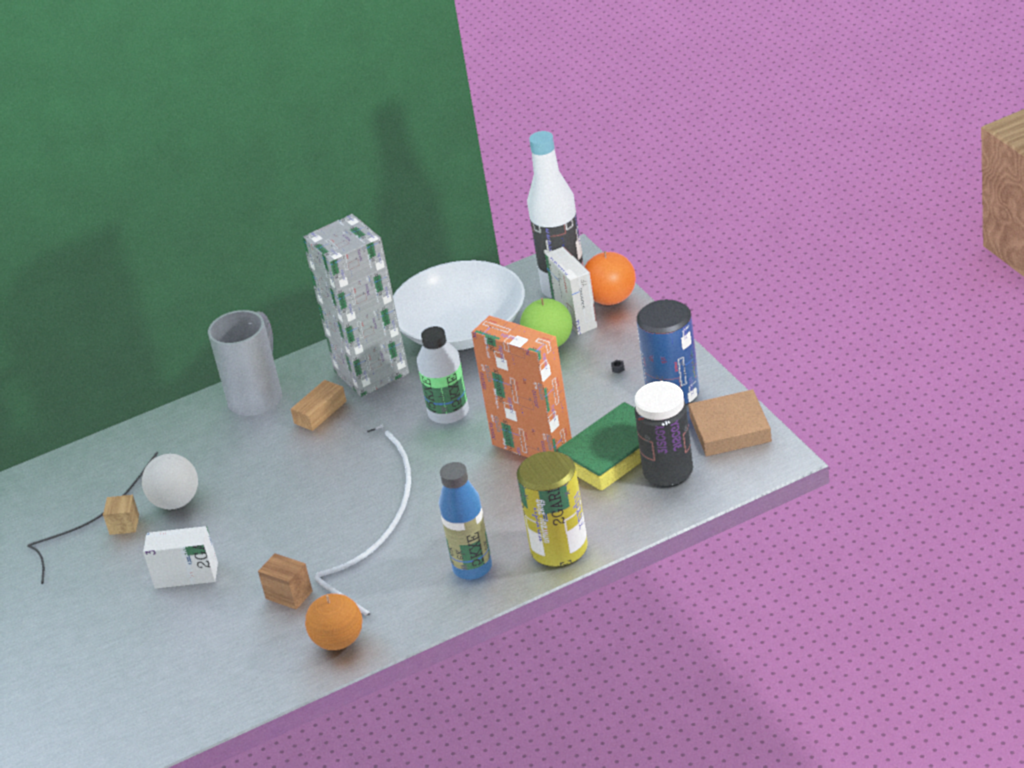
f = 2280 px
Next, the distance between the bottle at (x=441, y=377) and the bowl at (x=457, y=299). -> Approximately 0.8 feet.
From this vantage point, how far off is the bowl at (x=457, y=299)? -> The camera is 9.9 feet from the bowl at (x=457, y=299).
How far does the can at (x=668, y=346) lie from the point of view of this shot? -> 8.9 feet from the camera.
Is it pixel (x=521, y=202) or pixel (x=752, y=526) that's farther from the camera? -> I think pixel (x=521, y=202).
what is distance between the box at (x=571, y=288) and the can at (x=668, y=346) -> Roughly 0.7 feet in a straight line.
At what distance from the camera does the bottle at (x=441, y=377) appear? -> The bottle at (x=441, y=377) sits about 9.1 feet away.
